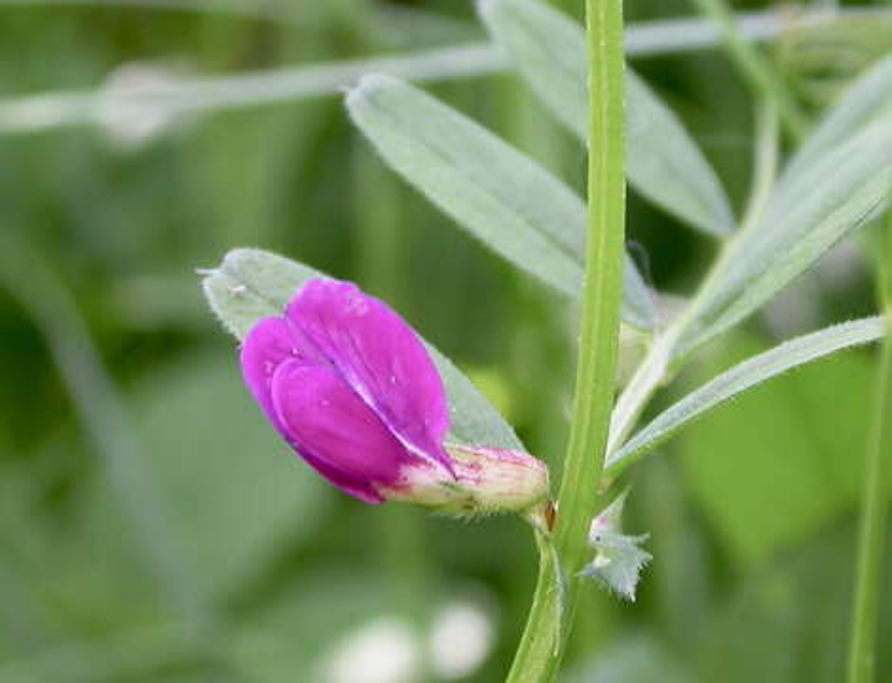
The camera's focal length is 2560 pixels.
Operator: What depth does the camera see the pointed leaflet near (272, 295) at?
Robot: Around 13.4 centimeters.
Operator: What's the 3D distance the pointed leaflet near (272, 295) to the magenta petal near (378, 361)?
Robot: Around 1.9 centimeters.
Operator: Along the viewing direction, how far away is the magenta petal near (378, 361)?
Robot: Around 11.6 centimeters.
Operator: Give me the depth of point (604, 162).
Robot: Around 11.1 centimeters.
